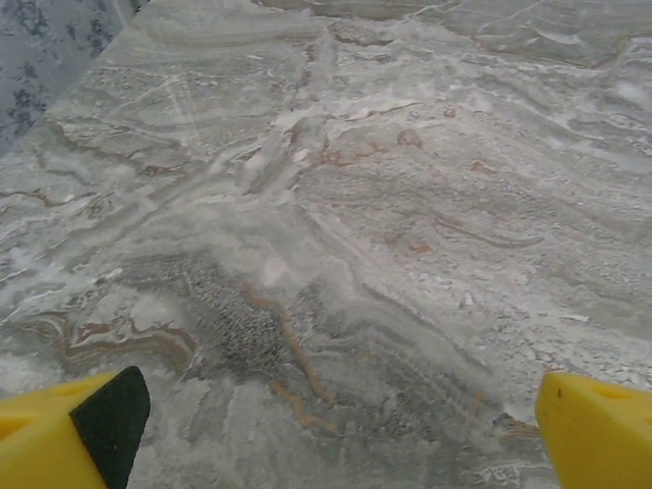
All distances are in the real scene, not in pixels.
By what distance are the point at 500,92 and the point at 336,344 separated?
191mm

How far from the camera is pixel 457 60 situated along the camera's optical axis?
0.881 feet

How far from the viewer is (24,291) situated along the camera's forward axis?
177mm

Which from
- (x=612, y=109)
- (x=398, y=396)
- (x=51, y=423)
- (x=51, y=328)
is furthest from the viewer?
(x=612, y=109)

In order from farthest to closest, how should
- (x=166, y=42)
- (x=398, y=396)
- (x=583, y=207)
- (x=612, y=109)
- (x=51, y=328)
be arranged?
(x=166, y=42), (x=612, y=109), (x=583, y=207), (x=51, y=328), (x=398, y=396)

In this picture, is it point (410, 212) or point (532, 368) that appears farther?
point (410, 212)

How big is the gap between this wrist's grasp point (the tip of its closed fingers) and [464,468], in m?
0.07

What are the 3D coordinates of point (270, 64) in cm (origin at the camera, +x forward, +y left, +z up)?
(27.8, 4.2, 12.6)

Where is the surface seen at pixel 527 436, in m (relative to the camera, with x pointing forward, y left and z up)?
(0.132, -0.065, -0.064)

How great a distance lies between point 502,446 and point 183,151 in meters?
0.21

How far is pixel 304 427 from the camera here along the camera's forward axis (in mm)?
138

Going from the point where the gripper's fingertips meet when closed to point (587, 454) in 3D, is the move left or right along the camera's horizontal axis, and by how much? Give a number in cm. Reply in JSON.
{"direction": "right", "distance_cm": 4.7}

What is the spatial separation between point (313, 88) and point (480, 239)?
0.15 metres

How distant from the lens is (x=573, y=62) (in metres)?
0.26

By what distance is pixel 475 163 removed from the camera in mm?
209

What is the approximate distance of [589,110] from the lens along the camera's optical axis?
230 millimetres

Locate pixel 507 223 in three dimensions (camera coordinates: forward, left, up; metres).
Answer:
(0.185, -0.082, 0.010)

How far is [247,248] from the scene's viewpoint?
18.5 centimetres

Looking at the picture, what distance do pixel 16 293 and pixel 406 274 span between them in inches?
6.83

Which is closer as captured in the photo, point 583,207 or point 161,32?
point 583,207

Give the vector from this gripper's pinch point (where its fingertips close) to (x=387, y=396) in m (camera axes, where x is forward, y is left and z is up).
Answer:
(0.049, -0.019, -0.019)

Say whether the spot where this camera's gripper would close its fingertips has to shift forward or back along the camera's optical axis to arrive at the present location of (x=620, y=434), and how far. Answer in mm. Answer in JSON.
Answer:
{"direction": "back", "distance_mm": 27}

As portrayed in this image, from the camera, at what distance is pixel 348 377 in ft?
0.48

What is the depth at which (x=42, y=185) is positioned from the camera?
0.717ft

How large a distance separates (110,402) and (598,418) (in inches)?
3.72

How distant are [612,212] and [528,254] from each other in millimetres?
51

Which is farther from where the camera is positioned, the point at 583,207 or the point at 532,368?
the point at 583,207
